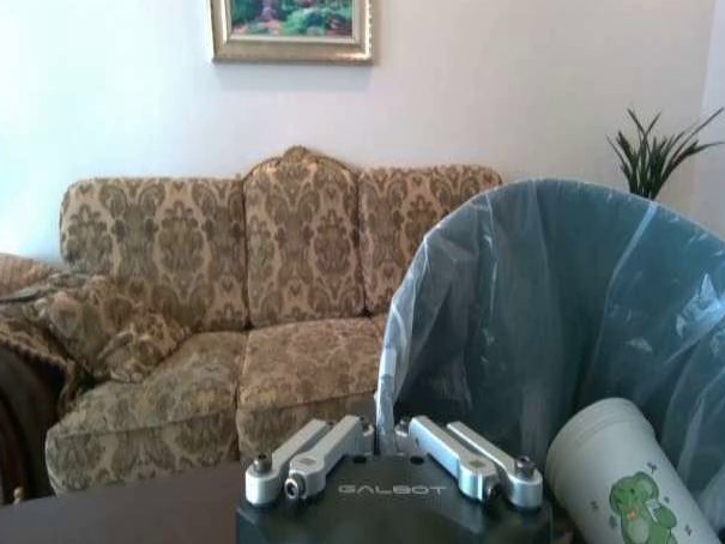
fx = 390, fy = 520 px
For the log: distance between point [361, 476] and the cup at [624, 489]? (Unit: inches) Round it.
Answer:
7 in
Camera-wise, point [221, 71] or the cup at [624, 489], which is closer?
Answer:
the cup at [624, 489]
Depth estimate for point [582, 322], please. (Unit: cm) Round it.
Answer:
24 cm
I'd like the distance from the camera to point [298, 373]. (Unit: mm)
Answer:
1300 mm
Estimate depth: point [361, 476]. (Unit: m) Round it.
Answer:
0.14 m
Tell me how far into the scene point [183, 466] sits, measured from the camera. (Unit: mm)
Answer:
1161 mm
